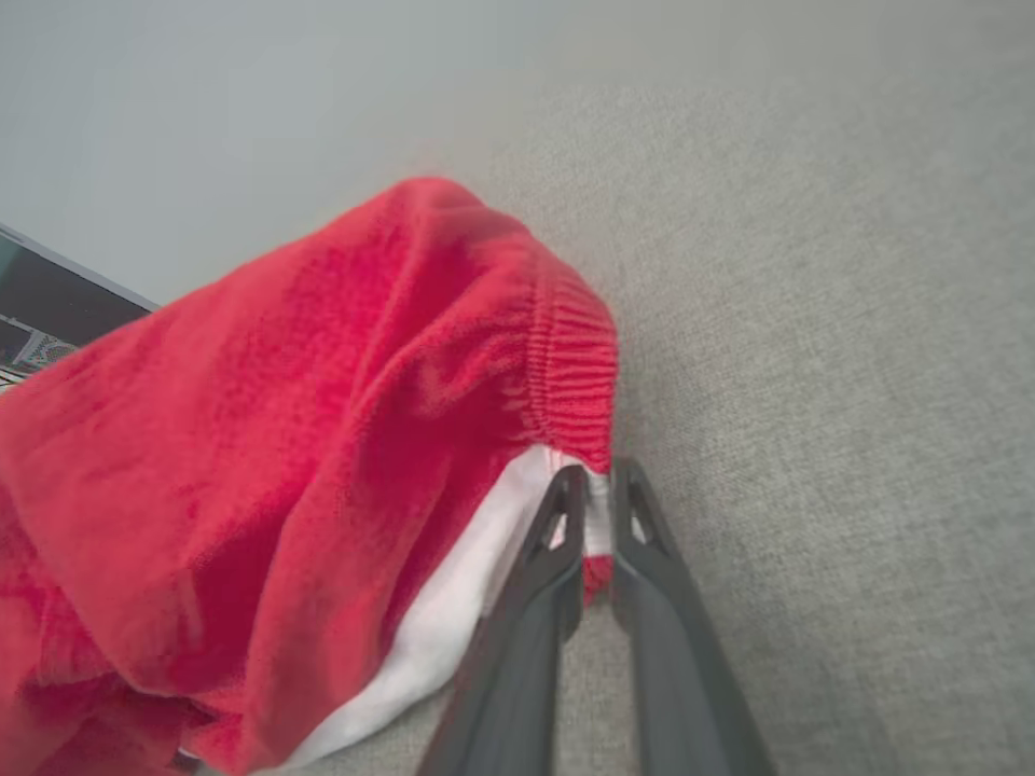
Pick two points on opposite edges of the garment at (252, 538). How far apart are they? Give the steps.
True size: about 11.4 cm
Endpoints: (140, 320), (356, 739)
Size in pixels = sqrt((356 - 140)^2 + (739 - 320)^2) = 471 px
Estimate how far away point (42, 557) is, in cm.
11.3
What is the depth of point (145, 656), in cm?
11.0
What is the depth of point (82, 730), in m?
0.135
